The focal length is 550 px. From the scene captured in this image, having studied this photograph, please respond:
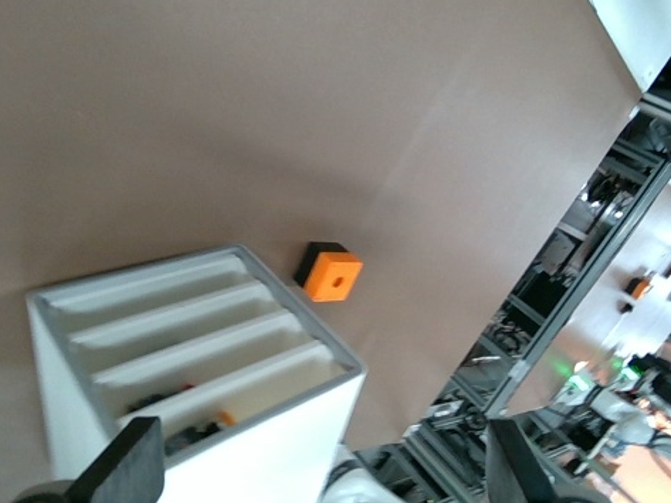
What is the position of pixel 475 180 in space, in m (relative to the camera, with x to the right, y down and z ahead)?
(0.292, -0.148, 1.128)

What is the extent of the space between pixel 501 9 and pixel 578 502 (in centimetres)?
92.7

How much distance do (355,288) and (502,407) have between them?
1.484 m

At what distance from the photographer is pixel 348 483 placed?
3.257 ft

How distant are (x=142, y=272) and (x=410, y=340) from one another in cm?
79.1

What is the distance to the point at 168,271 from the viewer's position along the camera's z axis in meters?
0.739

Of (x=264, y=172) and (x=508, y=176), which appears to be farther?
(x=508, y=176)

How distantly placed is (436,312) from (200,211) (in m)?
0.773

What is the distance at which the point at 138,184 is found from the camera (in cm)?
66.4

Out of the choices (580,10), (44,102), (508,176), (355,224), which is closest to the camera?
(44,102)

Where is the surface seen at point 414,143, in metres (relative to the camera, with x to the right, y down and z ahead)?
(0.137, -0.186, 0.939)

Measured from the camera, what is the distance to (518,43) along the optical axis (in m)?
0.964

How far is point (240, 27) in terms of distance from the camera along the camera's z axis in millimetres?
629

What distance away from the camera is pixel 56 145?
0.580 m

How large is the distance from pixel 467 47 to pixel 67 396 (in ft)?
2.488

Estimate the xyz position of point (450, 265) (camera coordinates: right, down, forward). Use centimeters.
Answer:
(26.7, 3.2, 126.4)

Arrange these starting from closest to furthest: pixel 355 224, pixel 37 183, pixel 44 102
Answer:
pixel 44 102, pixel 37 183, pixel 355 224

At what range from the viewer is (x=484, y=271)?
4.576 ft

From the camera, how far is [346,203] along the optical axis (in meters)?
0.919

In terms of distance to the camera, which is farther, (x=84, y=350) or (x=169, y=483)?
(x=84, y=350)

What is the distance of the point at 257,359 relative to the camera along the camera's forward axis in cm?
71.8

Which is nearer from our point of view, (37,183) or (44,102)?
(44,102)

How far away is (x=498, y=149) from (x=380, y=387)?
658 millimetres
